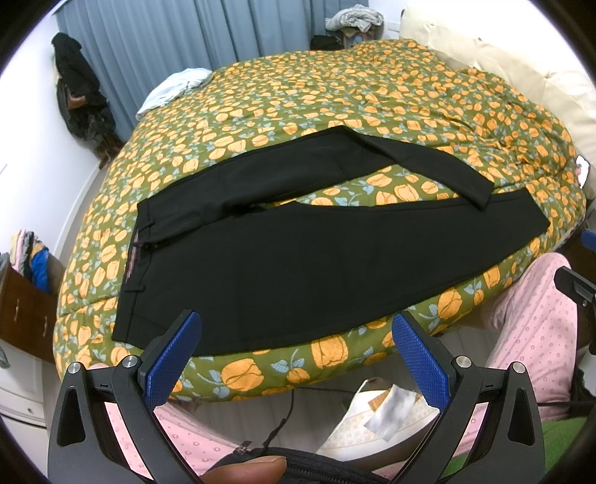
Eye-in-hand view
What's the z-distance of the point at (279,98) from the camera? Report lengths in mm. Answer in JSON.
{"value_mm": 730}

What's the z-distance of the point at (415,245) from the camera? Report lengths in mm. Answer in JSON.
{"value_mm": 328}

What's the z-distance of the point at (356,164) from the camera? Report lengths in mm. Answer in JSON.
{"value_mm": 457}

